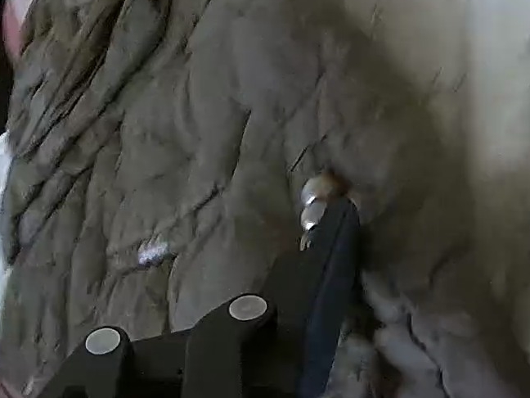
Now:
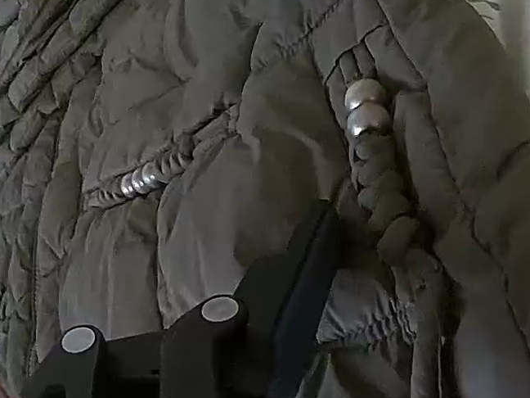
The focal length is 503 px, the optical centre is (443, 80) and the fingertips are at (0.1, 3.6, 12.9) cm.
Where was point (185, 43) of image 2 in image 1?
[190, 121]
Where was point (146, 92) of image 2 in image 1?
[158, 167]
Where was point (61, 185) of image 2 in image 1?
[89, 246]
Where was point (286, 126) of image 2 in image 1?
[257, 214]
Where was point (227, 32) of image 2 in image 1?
[222, 116]
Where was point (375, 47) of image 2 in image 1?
[334, 145]
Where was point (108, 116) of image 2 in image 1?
[127, 185]
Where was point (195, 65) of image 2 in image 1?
[198, 144]
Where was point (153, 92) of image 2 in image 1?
[163, 168]
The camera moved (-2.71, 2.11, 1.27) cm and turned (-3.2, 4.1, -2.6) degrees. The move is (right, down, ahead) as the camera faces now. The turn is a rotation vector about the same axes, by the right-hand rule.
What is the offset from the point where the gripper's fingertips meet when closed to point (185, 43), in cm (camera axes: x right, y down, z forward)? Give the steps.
In image 1: (190, 121)
Lens distortion: noticeable, but triangulation still works here
With the camera's turn undone = (190, 121) rotated by (3.2, -4.1, 2.6) degrees = (143, 81)
Parallax in x = 143 - 185 = -42 px
Pixels from centre = 143 - 443 = -300 px
Depth = (focal length × move right - pixels from centre × move ahead) / parallax = (503 × (-2.71) - (-300) × 1.27) / (-42) = (-1363.13 - (-381)) / (-42) = -982.13 / (-42) = 23.4 cm
Right of the camera ≈ -13.3 cm
Down from the camera ≈ -1.9 cm
Offset = (right, down, depth) - fingertips = (-13.3, -1.9, 23.4) - (0.1, 3.6, 12.9) = (-13.4, -5.5, 10.5) cm
Would the fingertips close on that exact spot? no
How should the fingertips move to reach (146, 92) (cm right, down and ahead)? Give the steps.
In image 1: (158, 167)
Lens distortion: too large to triangulate
Depth by eye ≈ 22.4 cm
Right of the camera ≈ -15.1 cm
Down from the camera ≈ 0.6 cm
Offset = (right, down, depth) - fingertips = (-15.1, 0.6, 22.4) - (0.1, 3.6, 12.9) = (-15.2, -3.0, 9.5) cm
Would the fingertips close on that exact spot? no
